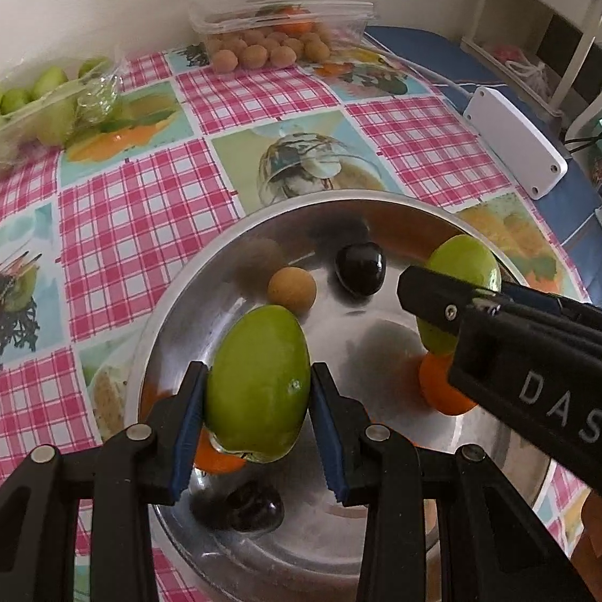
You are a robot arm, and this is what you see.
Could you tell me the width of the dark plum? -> About 0.029 meters.
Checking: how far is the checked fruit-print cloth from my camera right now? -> About 0.204 meters.
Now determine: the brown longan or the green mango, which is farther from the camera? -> The brown longan.
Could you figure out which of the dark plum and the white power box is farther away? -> The white power box.
